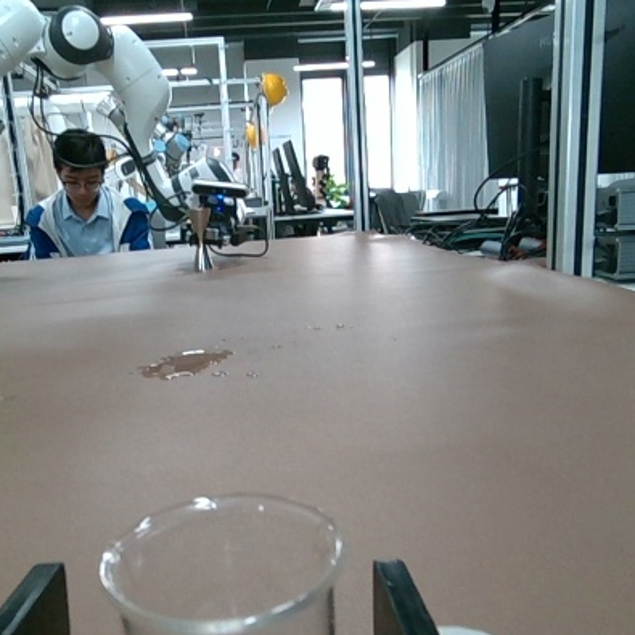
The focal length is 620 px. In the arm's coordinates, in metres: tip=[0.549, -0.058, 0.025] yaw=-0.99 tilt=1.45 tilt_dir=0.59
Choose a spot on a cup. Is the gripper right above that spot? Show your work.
Cup: pixel (217, 584)
Where the gripper would land: (221, 576)
Error right in the image ≈ 0.000 m
Error up in the image ≈ -0.012 m
Image right, in the arm's axes = (cos(yaw), sin(yaw)) = (cos(-0.99), sin(-0.99)) = (0.549, -0.836)
Image up, in the arm's axes = (-sin(yaw), cos(yaw)) = (0.836, 0.549)
Move = error right * image right + error up * image up = 0.000 * (0.549, -0.836) + (-0.012) * (0.836, 0.549) = (-0.010, -0.007) m
Goal = tip + move = (0.549, -0.058) + (-0.010, -0.007) = (0.539, -0.065) m
Distance to move = sqrt((-0.010)^2 + (-0.007)^2) = 0.012 m
Lined up (within 0.02 m)? 0.012 < 0.02, so yes
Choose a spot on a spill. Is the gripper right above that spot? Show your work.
Spill: pixel (185, 364)
Where the gripper would land: (221, 576)
Error right in the image ≈ -0.052 m
Error up in the image ≈ 0.360 m
Image right, in the arm's axes = (cos(yaw), sin(yaw)) = (cos(-0.99), sin(-0.99)) = (0.549, -0.836)
Image up, in the arm's axes = (-sin(yaw), cos(yaw)) = (0.836, 0.549)
Move = error right * image right + error up * image up = -0.052 * (0.549, -0.836) + 0.360 * (0.836, 0.549) = (0.272, 0.241) m
Goal = tip + move = (0.549, -0.058) + (0.272, 0.241) = (0.821, 0.183) m
Distance to move = sqrt(0.272^2 + 0.241^2) = 0.363 m
Lined up (within 0.02 m)? 0.363 >= 0.02, so no
